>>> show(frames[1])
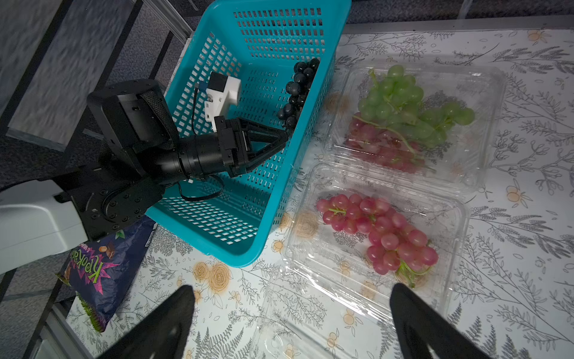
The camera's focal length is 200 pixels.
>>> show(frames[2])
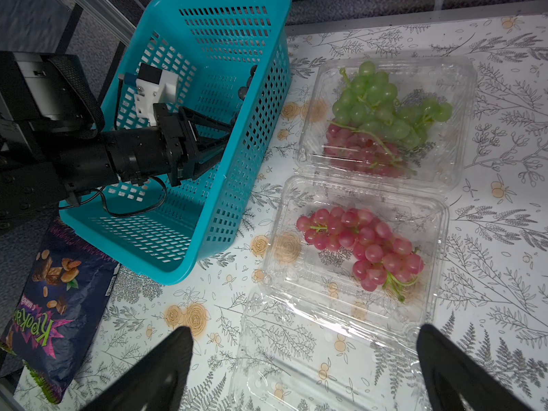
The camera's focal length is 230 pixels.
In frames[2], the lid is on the right.
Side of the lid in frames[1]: right.
